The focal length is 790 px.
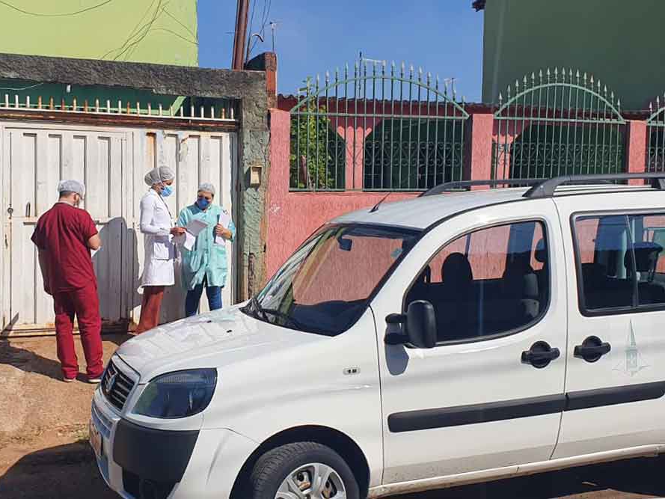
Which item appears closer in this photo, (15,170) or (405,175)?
(15,170)

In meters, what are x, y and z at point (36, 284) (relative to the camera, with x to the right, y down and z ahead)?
(-2.91, 0.35, 7.85)

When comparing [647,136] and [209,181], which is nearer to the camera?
[209,181]

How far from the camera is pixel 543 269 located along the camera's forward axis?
435 cm

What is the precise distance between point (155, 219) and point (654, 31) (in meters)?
11.1

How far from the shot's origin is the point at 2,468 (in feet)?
17.9

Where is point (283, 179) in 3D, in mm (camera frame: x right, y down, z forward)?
(-535, -755, 8619)

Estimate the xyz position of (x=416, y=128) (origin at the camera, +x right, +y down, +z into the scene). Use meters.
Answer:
(0.97, -1.41, 9.20)

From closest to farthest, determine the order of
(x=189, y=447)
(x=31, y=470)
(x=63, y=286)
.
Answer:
(x=189, y=447) → (x=31, y=470) → (x=63, y=286)

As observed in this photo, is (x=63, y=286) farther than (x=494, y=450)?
Yes

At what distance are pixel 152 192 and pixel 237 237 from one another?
1208mm

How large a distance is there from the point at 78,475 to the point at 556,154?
6820mm

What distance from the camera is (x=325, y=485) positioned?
3.89 meters

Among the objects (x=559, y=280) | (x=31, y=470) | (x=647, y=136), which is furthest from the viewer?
(x=647, y=136)

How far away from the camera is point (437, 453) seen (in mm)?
4054

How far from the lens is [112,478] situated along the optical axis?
3.98m

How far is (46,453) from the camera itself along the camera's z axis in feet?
18.7

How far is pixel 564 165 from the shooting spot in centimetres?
984

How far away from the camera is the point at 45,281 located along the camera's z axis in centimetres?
690

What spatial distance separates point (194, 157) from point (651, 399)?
5.35 meters

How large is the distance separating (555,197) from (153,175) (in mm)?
4373

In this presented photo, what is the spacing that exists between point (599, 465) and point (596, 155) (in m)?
5.54

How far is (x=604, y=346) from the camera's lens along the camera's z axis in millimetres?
4327
